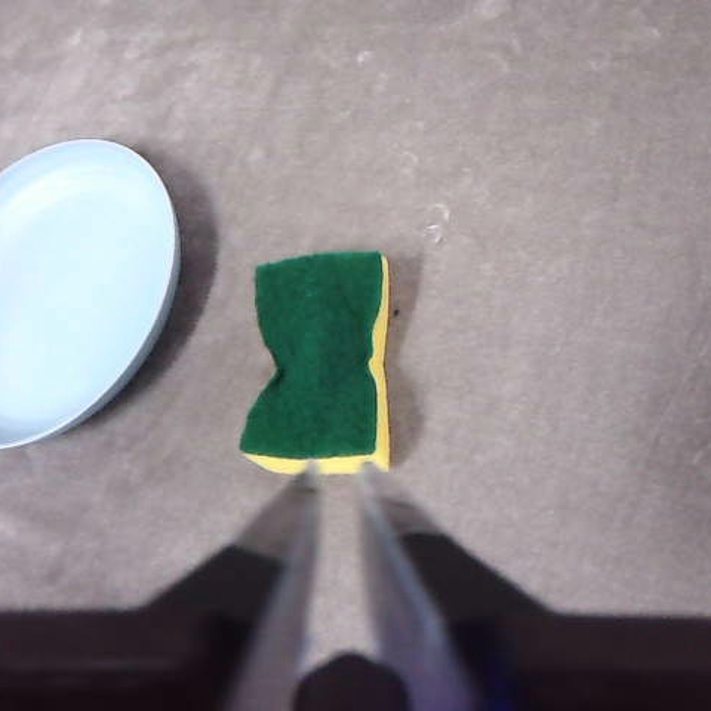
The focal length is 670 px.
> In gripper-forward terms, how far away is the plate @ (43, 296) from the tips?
29.0 cm
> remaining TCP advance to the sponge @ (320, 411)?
15.1 cm
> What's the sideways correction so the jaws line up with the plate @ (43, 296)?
18.5 cm left
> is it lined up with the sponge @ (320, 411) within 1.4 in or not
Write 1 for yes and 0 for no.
0
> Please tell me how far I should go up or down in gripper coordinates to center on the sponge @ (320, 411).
5.8 cm down
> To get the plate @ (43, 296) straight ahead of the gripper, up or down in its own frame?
down
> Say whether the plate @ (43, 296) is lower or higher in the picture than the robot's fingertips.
higher
